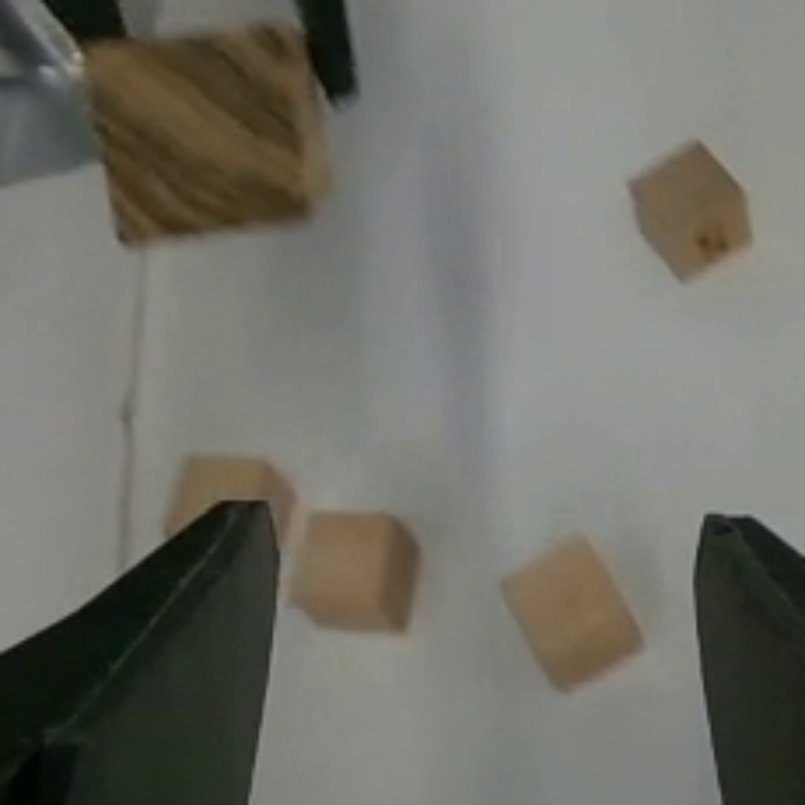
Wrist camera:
> From this view, does the striped block near <204, 134> appear wider than 0.059 metres?
no
> Which way, right or left, should the striped block near <204, 134> be shifted to be centred horizontally in the image?
right
